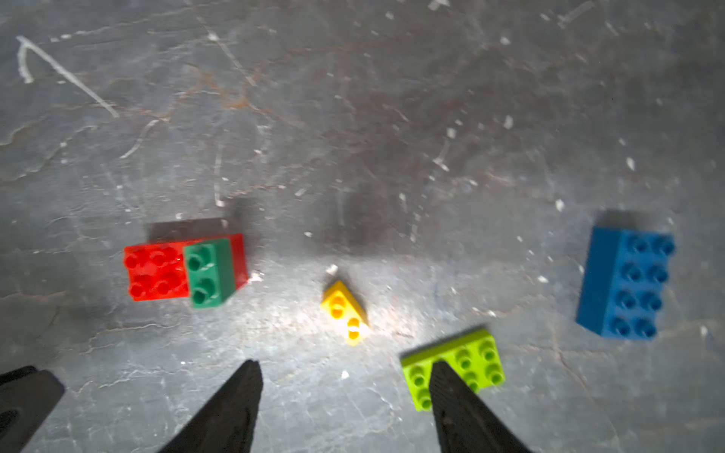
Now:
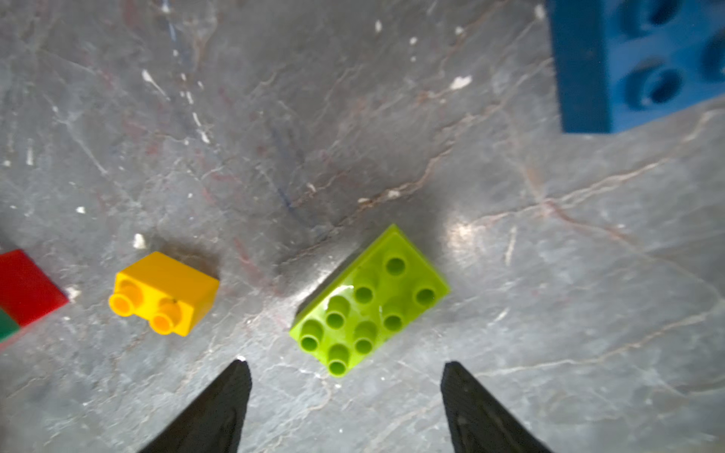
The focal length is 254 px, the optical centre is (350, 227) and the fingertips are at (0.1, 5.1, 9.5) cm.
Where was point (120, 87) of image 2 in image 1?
[384, 193]
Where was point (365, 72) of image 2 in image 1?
[505, 253]
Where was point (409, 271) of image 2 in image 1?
[494, 361]
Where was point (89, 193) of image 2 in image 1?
[322, 228]
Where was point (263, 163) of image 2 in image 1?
[435, 266]
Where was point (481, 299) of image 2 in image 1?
[510, 391]
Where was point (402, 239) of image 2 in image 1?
[494, 341]
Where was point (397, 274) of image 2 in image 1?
[488, 359]
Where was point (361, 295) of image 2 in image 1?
[463, 363]
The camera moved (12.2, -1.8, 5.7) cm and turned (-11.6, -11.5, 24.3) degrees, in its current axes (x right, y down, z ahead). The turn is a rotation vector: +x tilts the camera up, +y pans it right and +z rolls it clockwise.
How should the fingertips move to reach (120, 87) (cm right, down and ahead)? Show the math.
Match in image 1: (384, 193)
Lens distortion: small
Without the rotation = (384, 193) rotated by (11.6, 11.5, -24.3) degrees = (409, 113)
Shift in x = 409 - 120 = 289 px
Pixels from centre = 409 - 350 = 59 px
Depth = (focal length · move right - pixels from centre · move ahead) / shift = (254 · 12.2 - 59 · 5.7) / 289 = (3098.8 - 336.3) / 289 = 2762.5 / 289 = 9.6 cm
Right of the camera ≈ -8.7 cm
Down from the camera ≈ -4.9 cm
Offset = (right, down, depth) - fingertips = (-8.7, -4.9, 9.6) - (0.1, 5.1, 9.5) = (-8.8, -10.0, 0.1) cm
Would the fingertips close on that exact spot? no
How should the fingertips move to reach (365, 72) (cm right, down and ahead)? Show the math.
Match in image 1: (505, 253)
Lens distortion: small
Without the rotation = (505, 253) rotated by (11.6, 11.5, -24.3) degrees = (575, 111)
Shift in x = 575 - 365 = 210 px
Pixels from centre = 575 - 350 = 225 px
Depth = (focal length · move right - pixels from centre · move ahead) / shift = (254 · 12.2 - 225 · 5.7) / 210 = (3098.8 - 1282.5) / 210 = 1816.3 / 210 = 8.6 cm
Right of the camera ≈ 0.5 cm
Down from the camera ≈ -4.9 cm
Offset = (right, down, depth) - fingertips = (0.5, -4.9, 8.6) - (0.1, 5.1, 9.5) = (0.4, -10.0, -0.9) cm
Would the fingertips close on that exact spot? no
